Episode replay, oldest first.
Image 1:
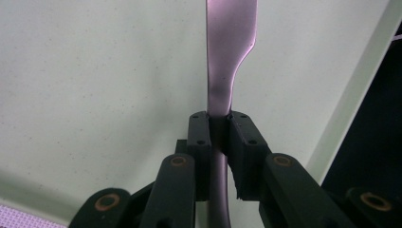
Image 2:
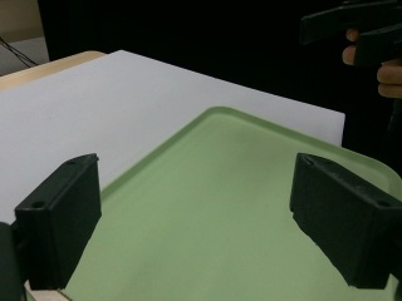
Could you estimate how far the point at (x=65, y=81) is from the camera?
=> 18.7 inches.
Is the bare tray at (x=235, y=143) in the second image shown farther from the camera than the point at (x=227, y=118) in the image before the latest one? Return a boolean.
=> True
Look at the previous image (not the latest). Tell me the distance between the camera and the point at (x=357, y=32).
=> 7.2 inches.
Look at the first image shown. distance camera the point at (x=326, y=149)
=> 6.6 inches.
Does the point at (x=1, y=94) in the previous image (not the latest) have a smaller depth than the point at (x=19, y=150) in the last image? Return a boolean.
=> True
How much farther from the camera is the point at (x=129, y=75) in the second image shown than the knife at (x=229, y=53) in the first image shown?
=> 17.6 inches.
